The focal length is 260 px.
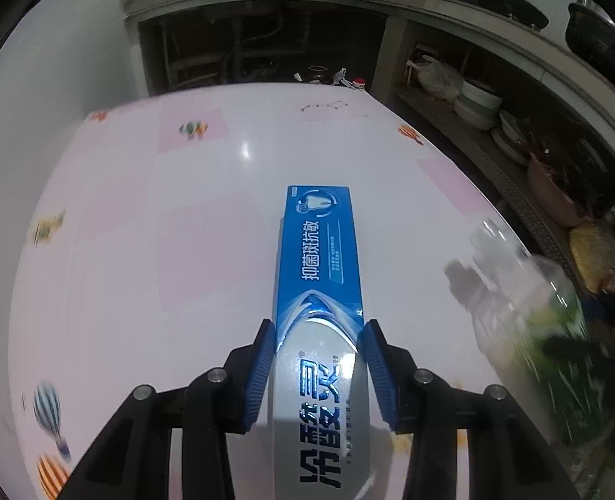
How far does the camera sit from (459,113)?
27.20 inches

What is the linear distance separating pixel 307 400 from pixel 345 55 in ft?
5.337

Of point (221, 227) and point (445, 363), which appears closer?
point (445, 363)

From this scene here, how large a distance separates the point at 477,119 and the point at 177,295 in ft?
3.100

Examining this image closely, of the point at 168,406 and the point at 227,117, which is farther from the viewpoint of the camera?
the point at 227,117

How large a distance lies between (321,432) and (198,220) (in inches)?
7.21

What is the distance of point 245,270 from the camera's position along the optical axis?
182 millimetres

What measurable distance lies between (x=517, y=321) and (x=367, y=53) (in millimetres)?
1457

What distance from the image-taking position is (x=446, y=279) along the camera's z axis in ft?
0.629

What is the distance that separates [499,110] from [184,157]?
93.0cm

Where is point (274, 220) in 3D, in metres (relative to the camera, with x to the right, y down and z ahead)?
(-0.027, -0.024, 0.211)

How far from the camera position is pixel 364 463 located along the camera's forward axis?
0.275ft

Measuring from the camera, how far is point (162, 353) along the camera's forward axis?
0.456ft

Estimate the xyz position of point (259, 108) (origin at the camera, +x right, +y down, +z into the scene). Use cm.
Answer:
(-7.2, -20.8, 33.2)

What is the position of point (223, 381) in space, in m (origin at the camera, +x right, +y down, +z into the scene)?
(-0.028, 0.042, 0.072)

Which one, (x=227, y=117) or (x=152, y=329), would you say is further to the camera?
(x=227, y=117)

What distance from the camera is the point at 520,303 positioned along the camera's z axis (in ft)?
0.598

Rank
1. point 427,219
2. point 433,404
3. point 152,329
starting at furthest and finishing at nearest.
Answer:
point 427,219 > point 152,329 > point 433,404

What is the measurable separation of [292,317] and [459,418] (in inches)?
3.63

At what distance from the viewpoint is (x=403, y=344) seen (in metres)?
0.158

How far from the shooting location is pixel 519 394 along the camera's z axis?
0.431 ft

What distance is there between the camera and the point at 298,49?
3.478 ft

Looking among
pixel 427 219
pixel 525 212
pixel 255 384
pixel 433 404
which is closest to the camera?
pixel 433 404
